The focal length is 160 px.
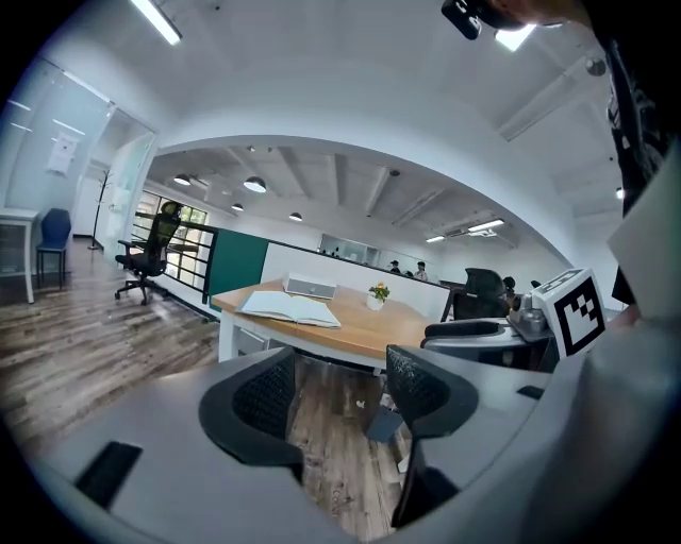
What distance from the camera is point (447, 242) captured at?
560.4 centimetres

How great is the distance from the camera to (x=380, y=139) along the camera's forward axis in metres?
1.410

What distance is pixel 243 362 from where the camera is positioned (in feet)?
0.207

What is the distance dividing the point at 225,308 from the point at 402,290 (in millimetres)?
1373

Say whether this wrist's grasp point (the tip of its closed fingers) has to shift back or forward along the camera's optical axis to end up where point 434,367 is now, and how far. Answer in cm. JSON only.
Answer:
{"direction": "back", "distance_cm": 5.4}

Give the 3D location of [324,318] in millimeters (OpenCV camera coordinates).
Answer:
(-51, 145, 487)

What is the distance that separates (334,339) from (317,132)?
78.04 inches

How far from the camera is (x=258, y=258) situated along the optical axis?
55.86 inches

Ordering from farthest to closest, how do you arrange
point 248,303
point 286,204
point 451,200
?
point 286,204
point 451,200
point 248,303

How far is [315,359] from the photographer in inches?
57.32

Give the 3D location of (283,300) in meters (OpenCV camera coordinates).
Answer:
(-0.197, 0.099, 0.537)

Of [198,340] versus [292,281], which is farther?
[198,340]

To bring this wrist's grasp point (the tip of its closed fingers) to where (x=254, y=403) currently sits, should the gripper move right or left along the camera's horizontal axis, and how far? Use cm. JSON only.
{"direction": "left", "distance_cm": 4.4}

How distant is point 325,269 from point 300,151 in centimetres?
381.0

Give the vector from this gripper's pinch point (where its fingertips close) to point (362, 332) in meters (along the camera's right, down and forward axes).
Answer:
(0.063, 0.145, 0.394)

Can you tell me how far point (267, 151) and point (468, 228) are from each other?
605.7cm

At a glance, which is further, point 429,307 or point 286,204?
point 286,204

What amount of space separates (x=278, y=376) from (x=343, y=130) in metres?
2.078

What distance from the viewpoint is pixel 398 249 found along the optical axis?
5.655 meters

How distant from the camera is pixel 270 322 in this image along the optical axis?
15.99 inches

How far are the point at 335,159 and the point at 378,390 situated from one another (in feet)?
15.455

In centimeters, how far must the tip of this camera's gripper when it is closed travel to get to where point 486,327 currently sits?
18.8

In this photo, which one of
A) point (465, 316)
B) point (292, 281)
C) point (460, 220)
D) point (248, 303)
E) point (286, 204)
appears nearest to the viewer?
point (248, 303)

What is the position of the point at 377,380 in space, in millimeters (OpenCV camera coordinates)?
(341, 1018, 1308)

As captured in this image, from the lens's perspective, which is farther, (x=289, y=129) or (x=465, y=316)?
(x=289, y=129)

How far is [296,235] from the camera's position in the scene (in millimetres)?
5599

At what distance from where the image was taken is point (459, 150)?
4.579ft
